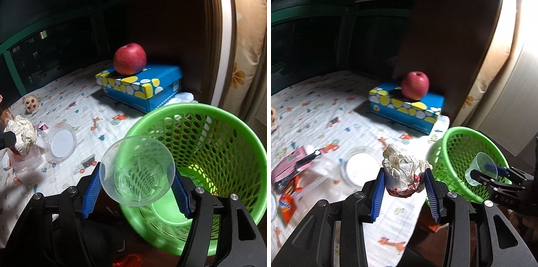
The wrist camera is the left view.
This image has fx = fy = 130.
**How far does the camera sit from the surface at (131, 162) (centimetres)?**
Close to 11.9 centimetres.

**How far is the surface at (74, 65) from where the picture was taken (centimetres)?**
I'd say 69.9 centimetres.

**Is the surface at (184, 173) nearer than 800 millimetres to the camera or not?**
Yes

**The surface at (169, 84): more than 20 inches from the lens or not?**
No

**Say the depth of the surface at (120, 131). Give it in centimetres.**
That's 28.8 centimetres.

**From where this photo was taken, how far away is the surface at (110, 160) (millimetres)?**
About 113 millimetres from the camera.

